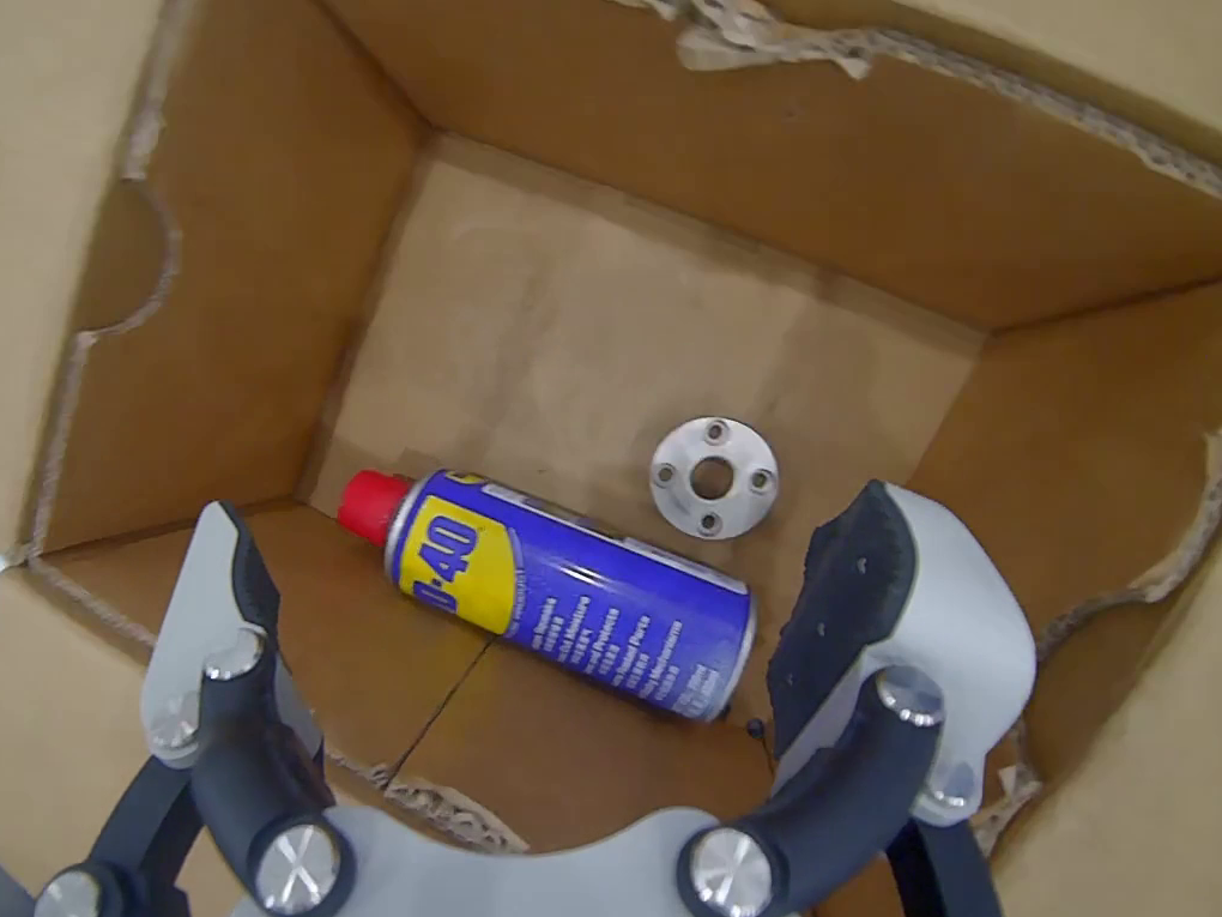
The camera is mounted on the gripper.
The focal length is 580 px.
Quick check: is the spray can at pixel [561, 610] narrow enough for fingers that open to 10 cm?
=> yes
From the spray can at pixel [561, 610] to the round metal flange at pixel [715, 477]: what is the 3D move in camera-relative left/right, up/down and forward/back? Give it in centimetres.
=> right 7.5 cm, up 5.6 cm, forward 3.2 cm
